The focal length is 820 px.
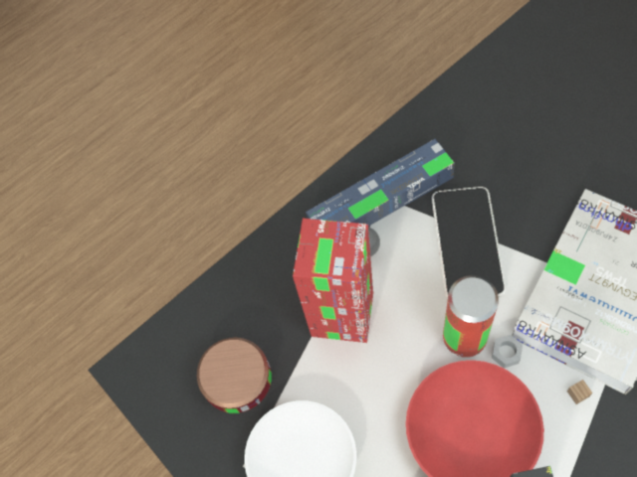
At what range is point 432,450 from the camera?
0.925 metres

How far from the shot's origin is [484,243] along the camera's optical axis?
1029mm

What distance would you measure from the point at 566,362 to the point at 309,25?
147.7 cm

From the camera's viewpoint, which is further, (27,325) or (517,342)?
(27,325)

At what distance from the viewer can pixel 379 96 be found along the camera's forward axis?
209.1 cm

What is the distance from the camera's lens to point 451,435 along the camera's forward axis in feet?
3.071

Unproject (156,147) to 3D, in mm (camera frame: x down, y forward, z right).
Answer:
(-232, 2087, -411)

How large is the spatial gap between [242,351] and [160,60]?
4.657 ft

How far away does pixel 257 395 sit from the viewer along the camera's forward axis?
949mm

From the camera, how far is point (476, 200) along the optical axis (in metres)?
1.055

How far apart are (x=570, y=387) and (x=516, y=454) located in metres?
0.100

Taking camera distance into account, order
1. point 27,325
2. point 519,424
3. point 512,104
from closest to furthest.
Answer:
point 519,424, point 512,104, point 27,325

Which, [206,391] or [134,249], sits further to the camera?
[134,249]

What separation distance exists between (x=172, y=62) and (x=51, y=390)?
91.4cm

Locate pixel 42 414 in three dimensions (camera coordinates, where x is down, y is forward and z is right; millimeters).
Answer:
(391, 1814, -611)

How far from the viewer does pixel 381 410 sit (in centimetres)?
95.9

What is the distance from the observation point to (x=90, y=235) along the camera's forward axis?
1997mm

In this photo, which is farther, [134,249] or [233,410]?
[134,249]

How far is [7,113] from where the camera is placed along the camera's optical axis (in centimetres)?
217.6

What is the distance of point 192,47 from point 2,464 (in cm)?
115.1

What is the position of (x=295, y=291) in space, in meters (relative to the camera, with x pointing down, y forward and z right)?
(0.067, 1.034, -0.029)

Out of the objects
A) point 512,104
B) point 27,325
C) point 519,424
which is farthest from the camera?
point 27,325

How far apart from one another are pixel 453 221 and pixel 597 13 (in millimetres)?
398
